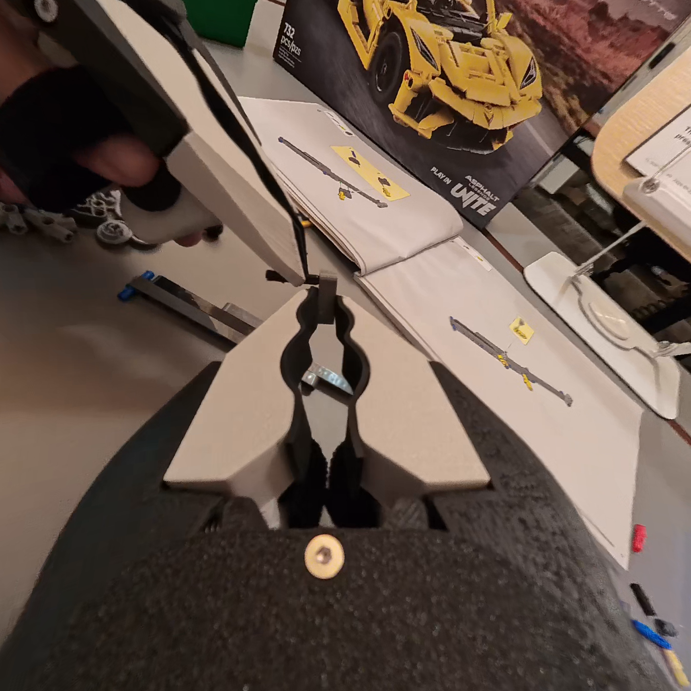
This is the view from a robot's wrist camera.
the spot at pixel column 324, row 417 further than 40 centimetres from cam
nope
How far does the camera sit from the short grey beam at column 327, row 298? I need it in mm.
It's roughly 140 millimetres from the lens.
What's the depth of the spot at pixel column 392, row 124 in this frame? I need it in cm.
About 41.0 centimetres from the camera.
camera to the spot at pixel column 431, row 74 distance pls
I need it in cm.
Maybe 36.4 centimetres.
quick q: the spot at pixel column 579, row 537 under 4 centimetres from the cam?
nope
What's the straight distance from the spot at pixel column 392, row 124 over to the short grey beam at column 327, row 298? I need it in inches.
It comes to 15.1 inches.
